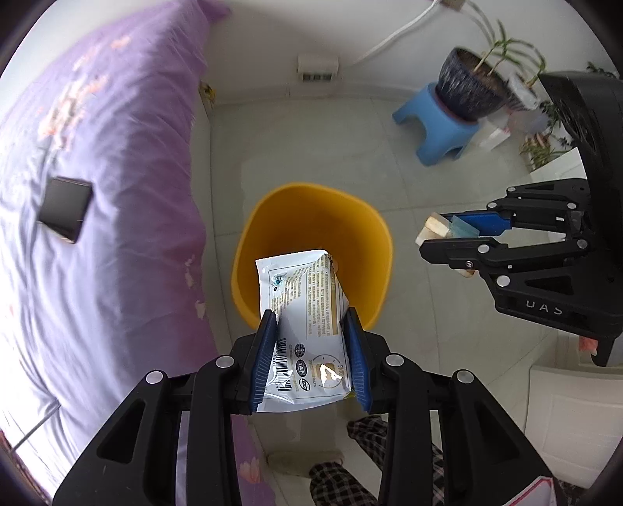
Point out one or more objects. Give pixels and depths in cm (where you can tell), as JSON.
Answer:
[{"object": "yellow bin", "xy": [370, 241], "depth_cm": 38.7}, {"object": "white printed packet", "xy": [304, 288], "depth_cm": 12.5}, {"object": "purple cover", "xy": [97, 195]}, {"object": "blue stool", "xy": [440, 125], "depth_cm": 63.5}, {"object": "potted plant", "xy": [471, 90], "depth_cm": 44.6}]

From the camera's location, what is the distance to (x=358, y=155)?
77.8 centimetres

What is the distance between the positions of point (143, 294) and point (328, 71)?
2.854ft

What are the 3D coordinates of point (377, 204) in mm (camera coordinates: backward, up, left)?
(-753, 173, -221)

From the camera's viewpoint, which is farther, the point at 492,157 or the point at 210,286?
the point at 492,157

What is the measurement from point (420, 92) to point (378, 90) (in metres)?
0.222

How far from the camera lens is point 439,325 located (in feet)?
2.327

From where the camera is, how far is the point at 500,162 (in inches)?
35.43

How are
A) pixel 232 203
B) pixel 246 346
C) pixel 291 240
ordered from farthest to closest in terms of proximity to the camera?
pixel 232 203 → pixel 291 240 → pixel 246 346

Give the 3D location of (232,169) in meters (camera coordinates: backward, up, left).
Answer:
(-0.715, 0.285, 0.252)

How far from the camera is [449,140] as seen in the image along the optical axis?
2.176 feet

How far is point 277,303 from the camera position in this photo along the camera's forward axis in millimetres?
124

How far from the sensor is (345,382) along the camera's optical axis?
0.322 feet

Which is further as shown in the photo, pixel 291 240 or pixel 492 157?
pixel 492 157

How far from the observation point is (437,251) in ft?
0.454

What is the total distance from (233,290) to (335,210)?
0.204 meters

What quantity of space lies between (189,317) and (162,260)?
0.254 ft

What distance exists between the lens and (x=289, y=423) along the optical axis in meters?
0.608
